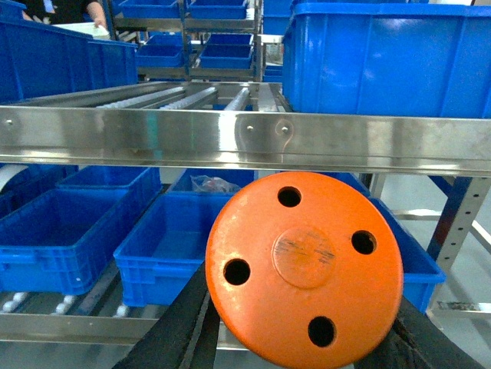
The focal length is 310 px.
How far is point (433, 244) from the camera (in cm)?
85.5
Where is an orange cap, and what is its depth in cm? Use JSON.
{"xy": [304, 265], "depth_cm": 6.6}
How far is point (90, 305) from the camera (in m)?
0.819
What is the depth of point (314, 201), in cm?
6.9
